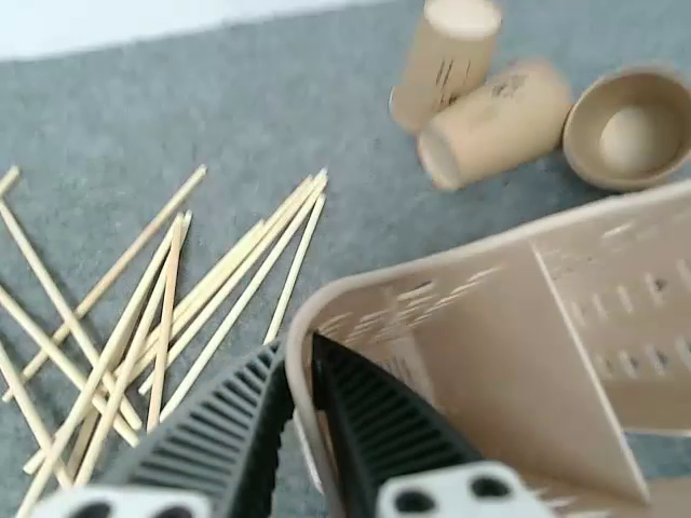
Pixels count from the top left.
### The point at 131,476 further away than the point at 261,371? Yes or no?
no

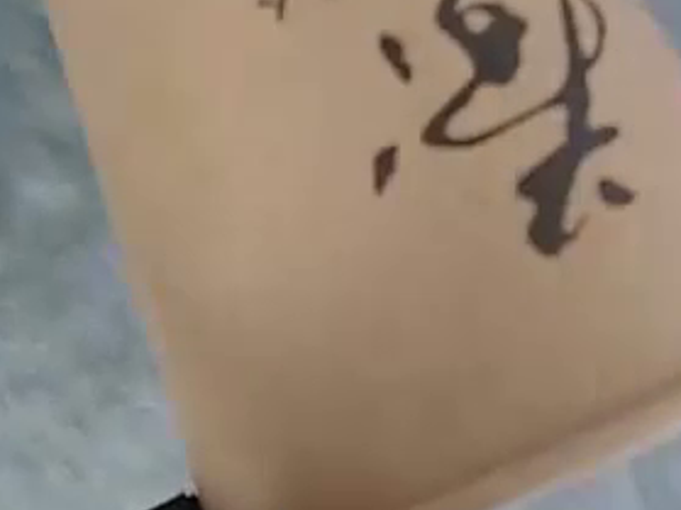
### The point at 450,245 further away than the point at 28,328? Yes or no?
no

